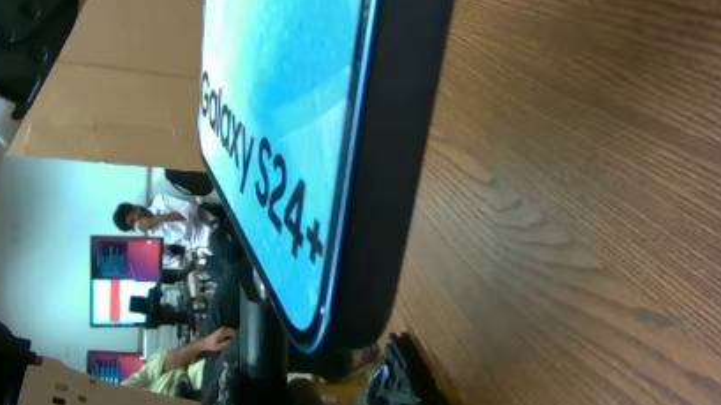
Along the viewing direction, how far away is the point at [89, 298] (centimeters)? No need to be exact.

About 371 cm.

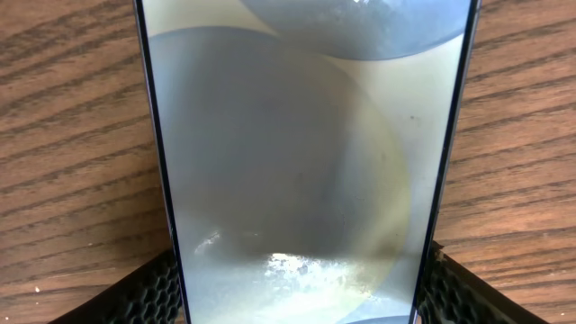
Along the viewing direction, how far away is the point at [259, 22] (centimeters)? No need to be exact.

About 6 cm.

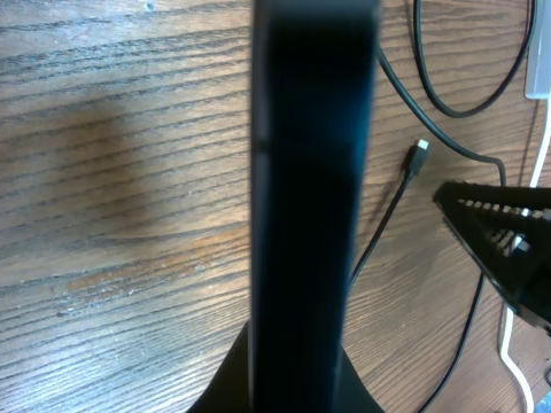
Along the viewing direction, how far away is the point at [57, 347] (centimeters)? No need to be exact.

About 17 cm.

